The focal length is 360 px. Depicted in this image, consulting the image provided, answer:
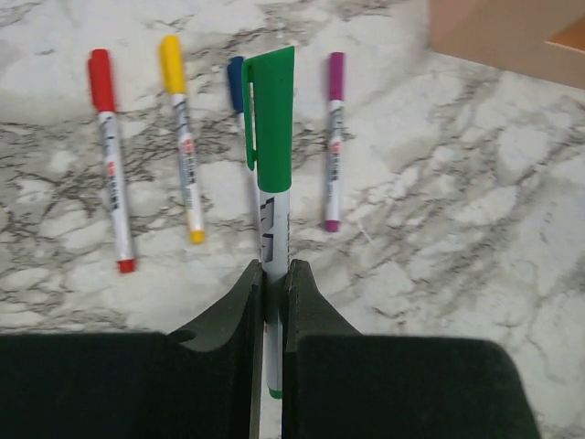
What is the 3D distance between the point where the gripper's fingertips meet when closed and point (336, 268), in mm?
118

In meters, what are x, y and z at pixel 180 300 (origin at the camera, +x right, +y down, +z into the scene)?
(-0.073, 0.048, 0.228)

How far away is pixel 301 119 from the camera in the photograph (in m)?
0.269

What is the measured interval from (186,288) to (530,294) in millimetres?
286

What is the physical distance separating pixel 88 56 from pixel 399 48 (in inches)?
9.44

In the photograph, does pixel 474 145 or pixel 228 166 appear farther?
pixel 474 145

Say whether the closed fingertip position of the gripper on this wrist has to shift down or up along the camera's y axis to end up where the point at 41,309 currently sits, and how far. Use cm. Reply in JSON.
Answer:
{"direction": "down", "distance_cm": 3.1}

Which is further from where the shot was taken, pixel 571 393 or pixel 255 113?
pixel 571 393

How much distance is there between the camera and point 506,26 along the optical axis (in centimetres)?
28.1

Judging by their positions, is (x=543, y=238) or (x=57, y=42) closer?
(x=57, y=42)

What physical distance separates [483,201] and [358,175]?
4.71 inches

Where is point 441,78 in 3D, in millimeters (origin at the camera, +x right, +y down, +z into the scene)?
(128, -128, 313)

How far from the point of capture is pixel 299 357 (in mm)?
34

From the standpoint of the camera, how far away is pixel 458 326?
11.15 inches

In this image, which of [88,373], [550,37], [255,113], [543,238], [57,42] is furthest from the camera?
[543,238]

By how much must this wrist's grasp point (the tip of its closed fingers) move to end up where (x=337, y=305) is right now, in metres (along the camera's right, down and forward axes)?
(0.037, 0.040, 0.108)

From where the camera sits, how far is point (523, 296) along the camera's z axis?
306 mm

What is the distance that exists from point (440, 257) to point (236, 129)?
18.7cm

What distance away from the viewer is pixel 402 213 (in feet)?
0.927

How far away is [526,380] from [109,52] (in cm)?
40.2

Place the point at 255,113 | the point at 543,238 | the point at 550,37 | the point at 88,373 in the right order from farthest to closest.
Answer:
the point at 543,238
the point at 550,37
the point at 255,113
the point at 88,373

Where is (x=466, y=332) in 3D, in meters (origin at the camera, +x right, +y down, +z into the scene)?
(0.137, 0.087, 0.285)

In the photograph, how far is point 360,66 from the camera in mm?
290

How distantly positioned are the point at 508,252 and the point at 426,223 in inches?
3.36

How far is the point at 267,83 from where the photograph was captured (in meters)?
0.099

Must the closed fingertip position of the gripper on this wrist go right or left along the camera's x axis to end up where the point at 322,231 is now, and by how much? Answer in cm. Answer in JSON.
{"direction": "right", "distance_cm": 2.6}

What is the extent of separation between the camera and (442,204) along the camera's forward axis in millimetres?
295
